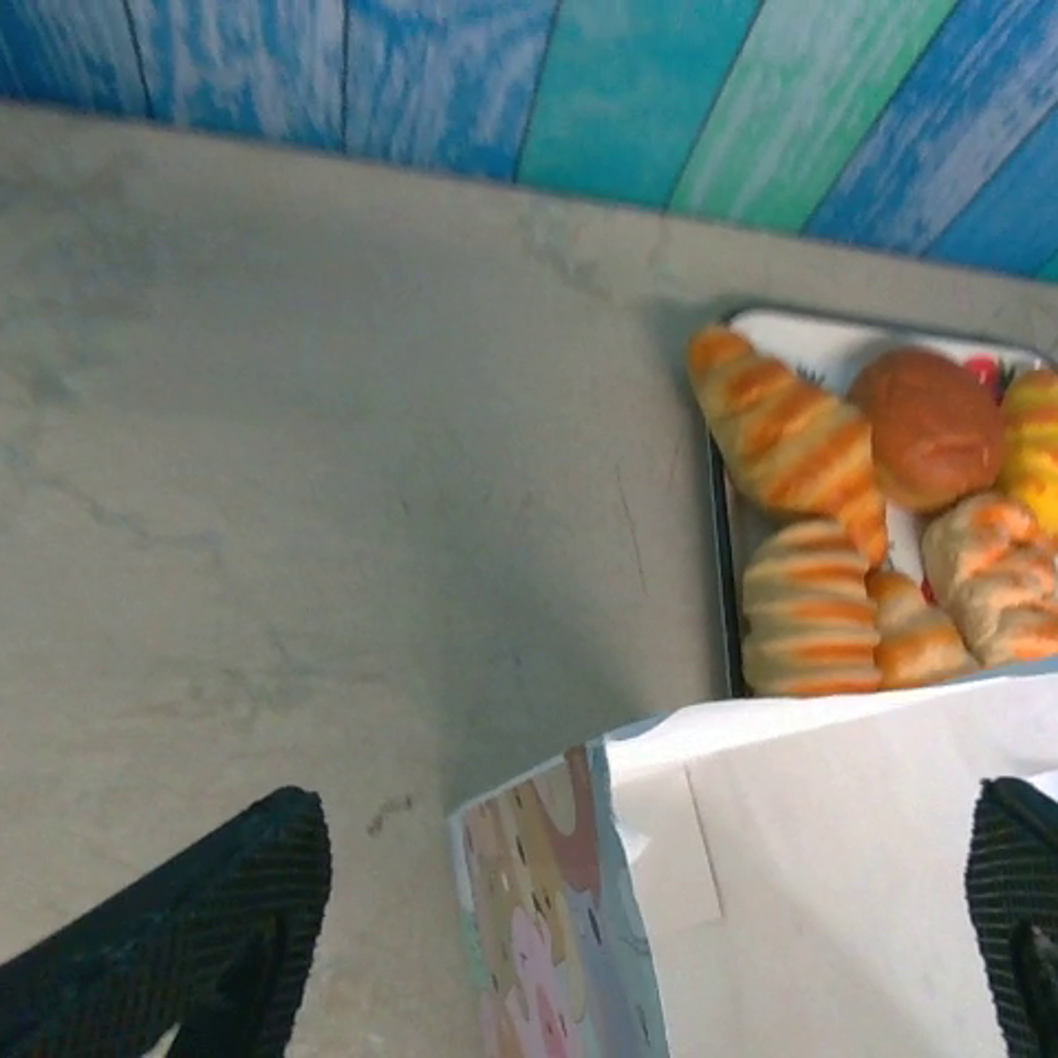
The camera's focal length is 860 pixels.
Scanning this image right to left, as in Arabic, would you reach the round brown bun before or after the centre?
before
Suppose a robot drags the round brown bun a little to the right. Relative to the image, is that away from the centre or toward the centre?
away from the centre
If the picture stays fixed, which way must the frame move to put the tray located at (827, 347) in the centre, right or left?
right
